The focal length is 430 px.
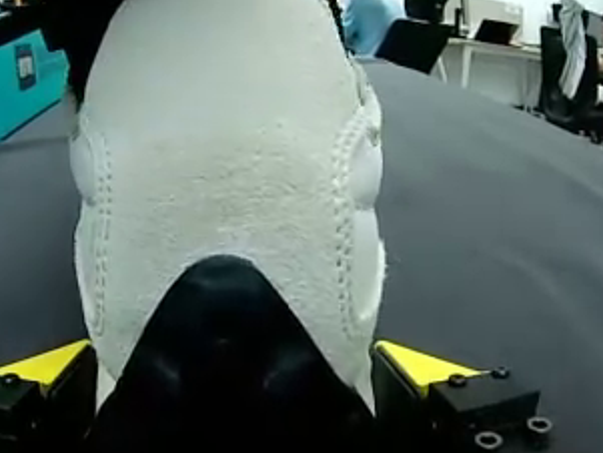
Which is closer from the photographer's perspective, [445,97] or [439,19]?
[445,97]

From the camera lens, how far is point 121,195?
7.7 centimetres

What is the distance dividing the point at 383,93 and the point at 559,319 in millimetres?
476

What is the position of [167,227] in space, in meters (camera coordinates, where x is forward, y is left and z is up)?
(0.077, 0.025, 0.000)

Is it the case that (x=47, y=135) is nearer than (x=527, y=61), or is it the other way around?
(x=47, y=135)

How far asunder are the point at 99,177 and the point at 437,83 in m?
0.722

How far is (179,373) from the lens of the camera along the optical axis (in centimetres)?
7.4

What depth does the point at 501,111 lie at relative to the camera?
51.5cm

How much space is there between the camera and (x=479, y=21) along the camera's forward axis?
122.10 inches

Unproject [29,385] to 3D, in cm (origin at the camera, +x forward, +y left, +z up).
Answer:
(6.2, 4.8, -3.1)

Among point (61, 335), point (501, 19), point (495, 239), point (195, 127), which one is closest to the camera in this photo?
point (195, 127)

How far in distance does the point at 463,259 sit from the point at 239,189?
0.513 ft

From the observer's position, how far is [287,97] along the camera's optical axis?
0.080m

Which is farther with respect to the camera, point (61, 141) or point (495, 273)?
point (61, 141)

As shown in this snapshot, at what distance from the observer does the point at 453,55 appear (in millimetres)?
2935

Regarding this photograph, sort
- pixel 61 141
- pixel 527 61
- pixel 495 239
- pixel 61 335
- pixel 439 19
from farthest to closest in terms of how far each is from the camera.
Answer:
pixel 527 61 > pixel 439 19 > pixel 61 141 > pixel 495 239 > pixel 61 335

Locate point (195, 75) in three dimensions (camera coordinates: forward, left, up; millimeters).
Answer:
(77, 20, 30)

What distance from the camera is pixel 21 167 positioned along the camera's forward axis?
11.55 inches

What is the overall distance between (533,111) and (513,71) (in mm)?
453

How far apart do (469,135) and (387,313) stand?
0.983 ft

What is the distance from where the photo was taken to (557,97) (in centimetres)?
234.4

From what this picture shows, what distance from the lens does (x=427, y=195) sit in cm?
26.9

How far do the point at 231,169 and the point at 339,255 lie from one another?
2.7 cm
